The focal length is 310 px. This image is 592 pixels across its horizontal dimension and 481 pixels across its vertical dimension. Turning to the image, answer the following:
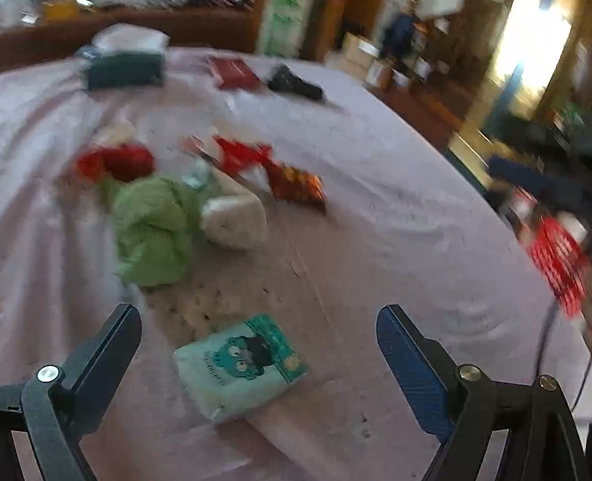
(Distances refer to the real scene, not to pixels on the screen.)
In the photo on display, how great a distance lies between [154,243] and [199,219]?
0.146 feet

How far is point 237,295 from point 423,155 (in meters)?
0.42

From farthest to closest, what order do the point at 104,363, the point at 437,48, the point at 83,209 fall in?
the point at 437,48 > the point at 83,209 > the point at 104,363

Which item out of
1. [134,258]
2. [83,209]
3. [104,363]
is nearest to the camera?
[104,363]

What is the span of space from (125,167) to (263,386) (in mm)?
237

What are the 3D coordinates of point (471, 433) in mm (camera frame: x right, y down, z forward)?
(42, 45, 54)

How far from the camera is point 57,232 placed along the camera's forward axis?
21.0 centimetres

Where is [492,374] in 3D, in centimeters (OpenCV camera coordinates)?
(20.1, 13.6, 24.6)

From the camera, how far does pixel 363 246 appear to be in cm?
31.9

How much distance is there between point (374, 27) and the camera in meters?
3.90

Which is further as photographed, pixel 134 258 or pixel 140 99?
pixel 140 99

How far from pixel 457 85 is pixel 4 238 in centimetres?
351.3

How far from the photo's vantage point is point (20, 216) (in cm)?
21.4

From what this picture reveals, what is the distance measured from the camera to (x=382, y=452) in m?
0.18

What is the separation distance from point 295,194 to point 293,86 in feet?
1.06

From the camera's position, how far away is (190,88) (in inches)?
18.46

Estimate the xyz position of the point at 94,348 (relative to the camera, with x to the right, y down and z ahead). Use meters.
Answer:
(-0.059, 0.034, 0.074)

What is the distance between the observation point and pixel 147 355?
0.624 feet

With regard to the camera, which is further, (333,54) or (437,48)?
(333,54)

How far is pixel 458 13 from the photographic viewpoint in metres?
2.21

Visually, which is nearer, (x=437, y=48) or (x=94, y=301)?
(x=94, y=301)

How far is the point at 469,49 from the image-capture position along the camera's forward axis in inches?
103.19

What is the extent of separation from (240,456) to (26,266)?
0.22 m
